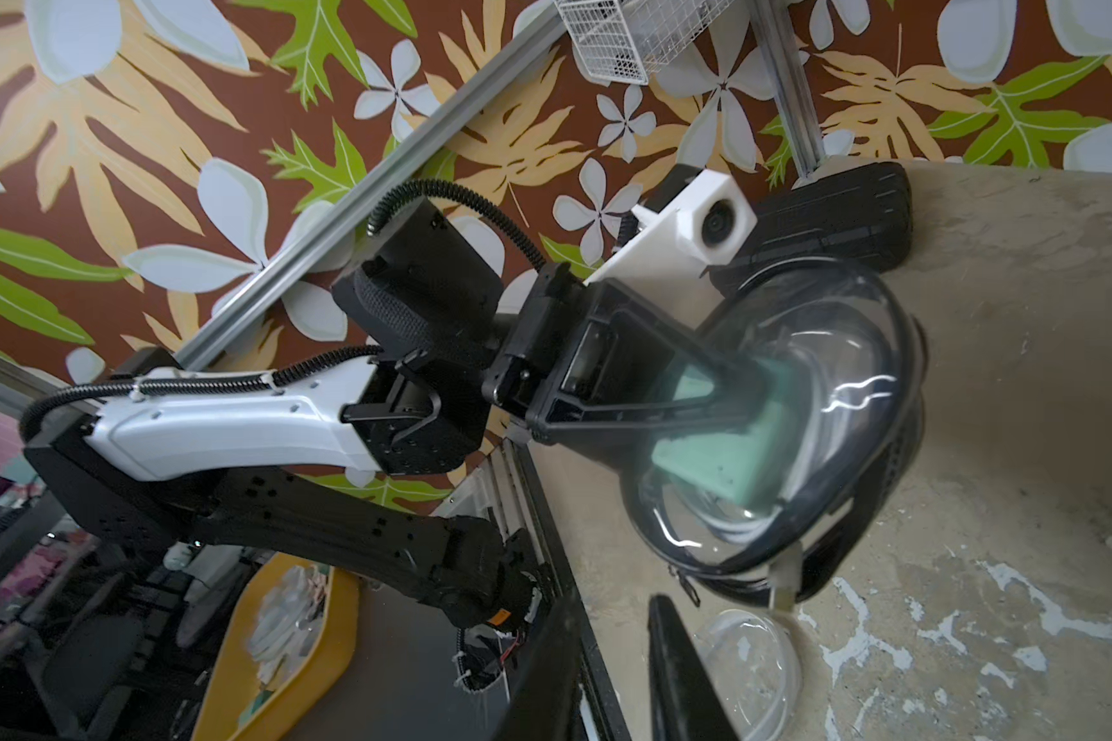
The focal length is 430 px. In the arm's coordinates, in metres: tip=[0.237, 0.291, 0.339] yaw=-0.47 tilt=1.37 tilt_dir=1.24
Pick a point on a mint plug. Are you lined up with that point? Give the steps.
Mint plug: pixel (716, 450)
Spot straight below the gripper: below the image
Gap right in the image ≈ 0.023 m
Gap up in the image ≈ 0.052 m
Image right, in the arm's axes = (cos(yaw), sin(yaw)) = (cos(-0.47), sin(-0.47)) = (0.892, -0.453)
Image up, in the arm's axes = (-sin(yaw), cos(yaw)) = (0.453, 0.892)
Move = gap right * image right + gap up * image up = 0.023 * (0.892, -0.453) + 0.052 * (0.453, 0.892) = (0.044, 0.036) m
Target = tip + move = (0.237, 0.291) + (0.044, 0.036) = (0.281, 0.327) m
Length of the move = sqrt(0.044^2 + 0.036^2) = 0.057 m
Lined up (within 0.02 m)? 0.057 >= 0.02, so no
